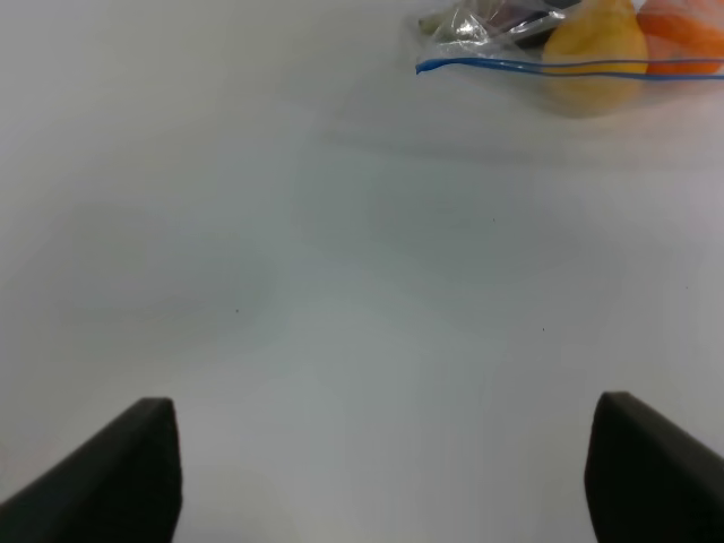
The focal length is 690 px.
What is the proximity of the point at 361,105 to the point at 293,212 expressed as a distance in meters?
0.11

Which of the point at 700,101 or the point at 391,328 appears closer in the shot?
the point at 391,328

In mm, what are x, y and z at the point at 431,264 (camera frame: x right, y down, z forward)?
(41, -2, 400)

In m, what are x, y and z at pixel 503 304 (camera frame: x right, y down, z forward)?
(0.080, 0.021, 0.384)

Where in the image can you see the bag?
[567, 45]

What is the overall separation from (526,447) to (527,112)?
0.830 feet

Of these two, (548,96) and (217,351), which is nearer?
(217,351)

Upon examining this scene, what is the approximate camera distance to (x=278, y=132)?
464 mm

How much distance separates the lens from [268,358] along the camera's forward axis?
1.171 ft

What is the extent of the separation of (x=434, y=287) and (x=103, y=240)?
0.633 feet

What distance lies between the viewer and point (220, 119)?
1.542 feet

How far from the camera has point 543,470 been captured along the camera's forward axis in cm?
32.6

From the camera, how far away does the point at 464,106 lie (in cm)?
48.9

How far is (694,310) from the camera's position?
38.8 cm

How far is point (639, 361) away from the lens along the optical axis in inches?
14.40

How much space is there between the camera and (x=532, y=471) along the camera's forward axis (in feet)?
1.07
